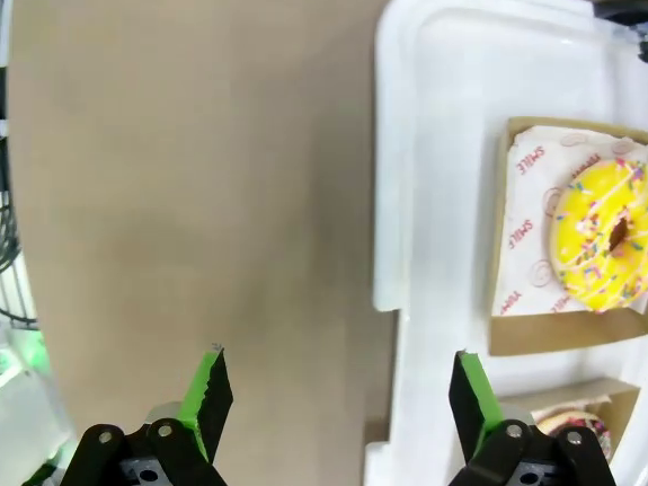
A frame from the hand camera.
What's the range from the camera to pixel (296, 208)?
about 9.0 in
What's the depth of pixel (351, 425) in this frame?
about 10.6 in
closer one? pixel (97, 292) / pixel (374, 81)
pixel (374, 81)
Which lies at the greater depth: pixel (402, 58) or pixel (72, 290)?
pixel (72, 290)
Give me the depth of pixel (505, 290).
about 9.3 in
Taking depth into account, what's the distance between pixel (72, 290) and pixel (351, 425)?
about 8.4 in
Q: distance between pixel (402, 58) and pixel (97, 292)?
about 9.1 in
